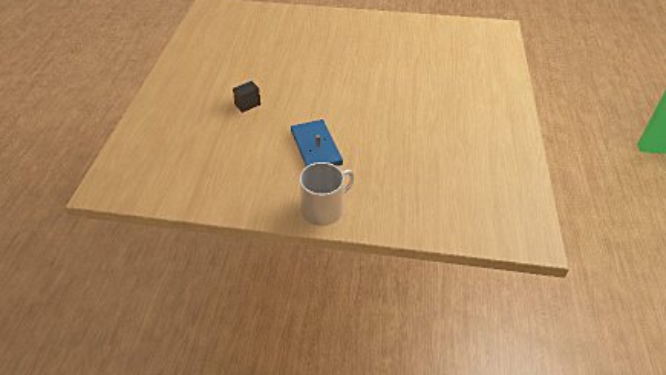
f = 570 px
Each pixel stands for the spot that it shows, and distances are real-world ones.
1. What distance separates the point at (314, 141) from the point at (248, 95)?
About 0.215 m
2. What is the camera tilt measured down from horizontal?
About 48 deg
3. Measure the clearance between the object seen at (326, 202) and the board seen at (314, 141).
About 0.065 m
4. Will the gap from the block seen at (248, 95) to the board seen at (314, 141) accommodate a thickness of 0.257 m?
No
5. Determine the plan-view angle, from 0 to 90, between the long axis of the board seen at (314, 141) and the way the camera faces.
About 20 deg
